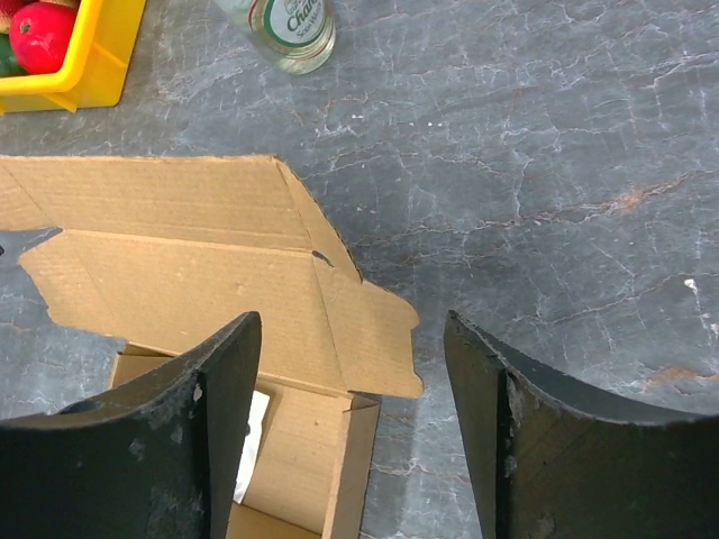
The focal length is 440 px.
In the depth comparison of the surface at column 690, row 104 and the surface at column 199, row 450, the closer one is the surface at column 199, row 450.
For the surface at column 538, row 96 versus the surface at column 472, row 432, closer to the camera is the surface at column 472, row 432.
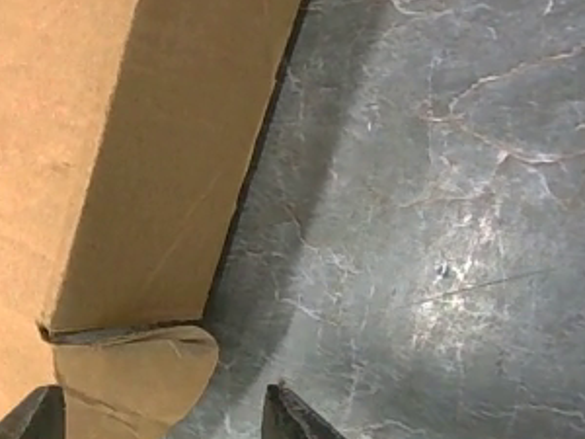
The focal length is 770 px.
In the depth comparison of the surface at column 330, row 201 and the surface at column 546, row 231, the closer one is the surface at column 546, row 231.
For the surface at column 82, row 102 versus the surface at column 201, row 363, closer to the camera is the surface at column 82, row 102.
